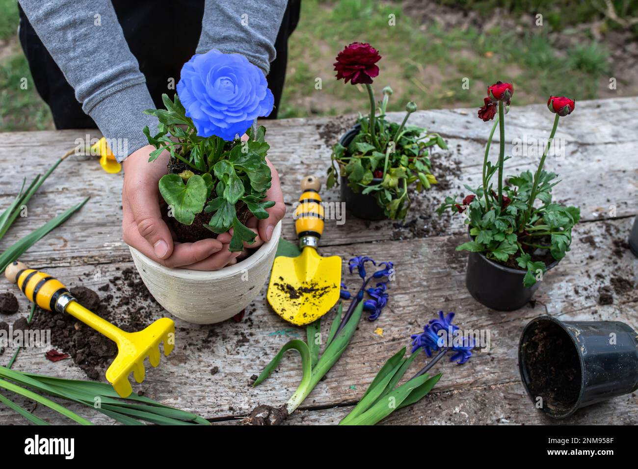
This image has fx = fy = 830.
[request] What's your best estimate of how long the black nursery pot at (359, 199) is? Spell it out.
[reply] Five inches.
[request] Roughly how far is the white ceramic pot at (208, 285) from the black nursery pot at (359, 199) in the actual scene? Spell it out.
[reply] Eleven inches.
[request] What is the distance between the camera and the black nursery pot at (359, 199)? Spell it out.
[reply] Forty-three inches.
